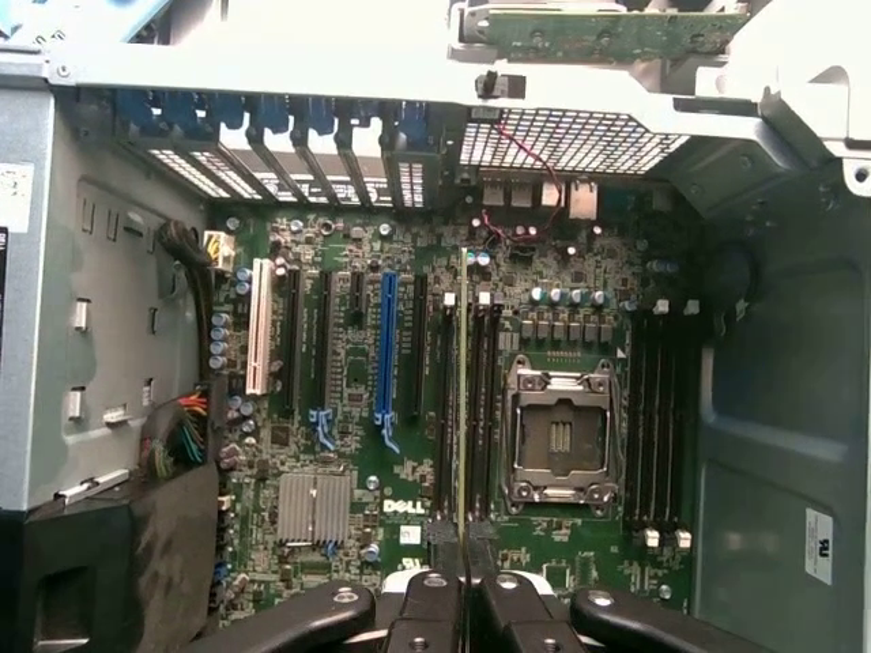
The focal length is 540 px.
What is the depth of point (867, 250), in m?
0.21
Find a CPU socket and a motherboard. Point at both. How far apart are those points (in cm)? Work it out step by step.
CPU socket: pixel (558, 421), depth ≈ 34.9 cm
Motherboard: pixel (430, 367), depth ≈ 35.1 cm
Difference across the image ≈ 9.0 cm
Depth difference = 35.1 - 34.9 = 0.2 cm
Distance = √(difference across the image² + depth difference²) = √(9.0² + 0.2²) = 9.0 cm
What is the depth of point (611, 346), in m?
0.35
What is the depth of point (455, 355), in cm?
35.0
